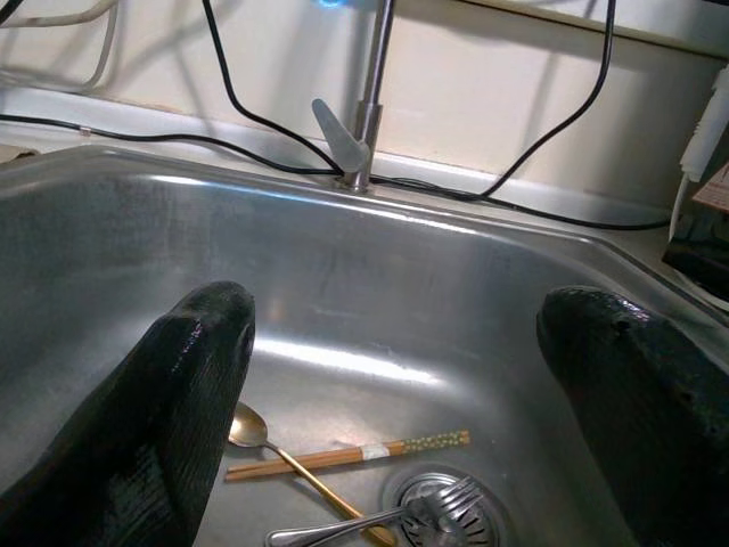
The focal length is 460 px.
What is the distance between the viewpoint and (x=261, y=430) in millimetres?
401

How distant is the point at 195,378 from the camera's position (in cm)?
6.8

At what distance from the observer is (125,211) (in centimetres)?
41.8

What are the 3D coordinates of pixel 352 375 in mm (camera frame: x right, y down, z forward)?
(-12, 117, 493)

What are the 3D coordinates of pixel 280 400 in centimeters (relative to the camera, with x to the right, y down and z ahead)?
(-8.1, 13.1, 44.8)

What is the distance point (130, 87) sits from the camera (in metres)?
0.523

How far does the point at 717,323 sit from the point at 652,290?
5.7cm

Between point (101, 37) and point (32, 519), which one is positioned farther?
point (101, 37)

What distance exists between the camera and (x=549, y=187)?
0.560 meters

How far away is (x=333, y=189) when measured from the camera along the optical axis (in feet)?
1.564

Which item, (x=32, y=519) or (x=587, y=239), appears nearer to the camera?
(x=32, y=519)

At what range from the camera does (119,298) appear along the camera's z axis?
43.5cm

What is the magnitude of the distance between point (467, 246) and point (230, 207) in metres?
0.237

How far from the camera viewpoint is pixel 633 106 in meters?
0.523

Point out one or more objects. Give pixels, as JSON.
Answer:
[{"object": "fork", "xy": [322, 532]}]

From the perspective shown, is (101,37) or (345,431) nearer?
(345,431)

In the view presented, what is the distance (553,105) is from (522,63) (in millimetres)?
60

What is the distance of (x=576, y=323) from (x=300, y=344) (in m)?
0.435
